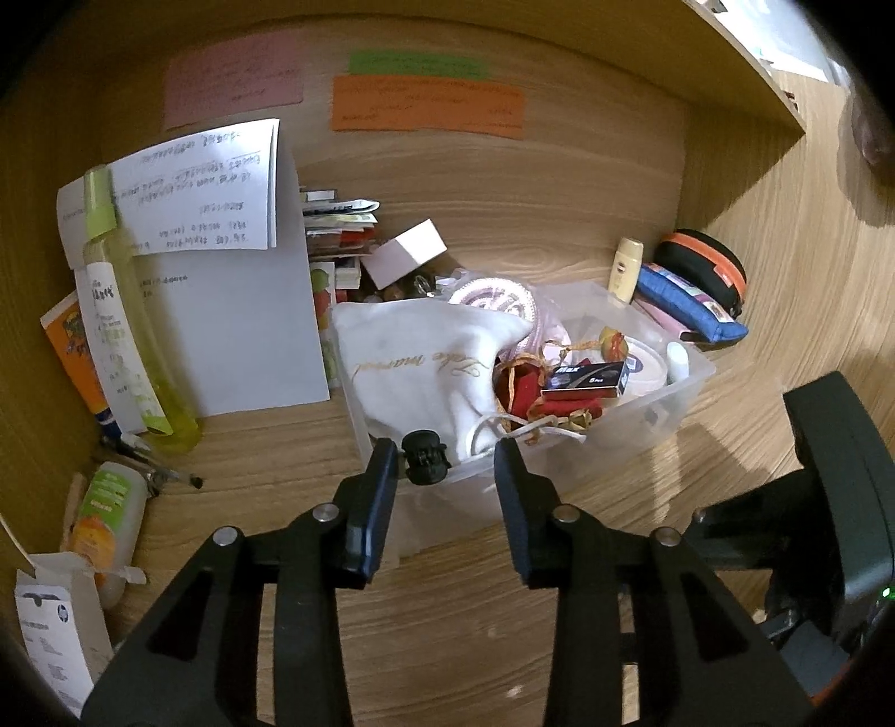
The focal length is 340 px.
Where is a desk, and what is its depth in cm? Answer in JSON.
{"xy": [459, 632], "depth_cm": 13.2}
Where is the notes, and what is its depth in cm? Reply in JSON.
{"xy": [428, 104], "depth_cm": 27.5}
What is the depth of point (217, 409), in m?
0.243
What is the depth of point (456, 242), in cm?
37.2
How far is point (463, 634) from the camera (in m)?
0.131
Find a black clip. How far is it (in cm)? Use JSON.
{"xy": [425, 456], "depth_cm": 12.6}
